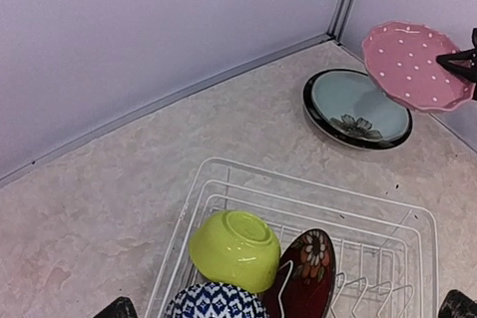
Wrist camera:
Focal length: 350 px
Query: To line up sideways with the lime green bowl at (x=235, y=247), should the gripper move to the left or to the right?
Result: Left.
Query: After a forward step of 100 mm, would the gripper's fingertips sit beyond the lime green bowl at (x=235, y=247)? Write 1 for yes and 0 for no.
Result: 0
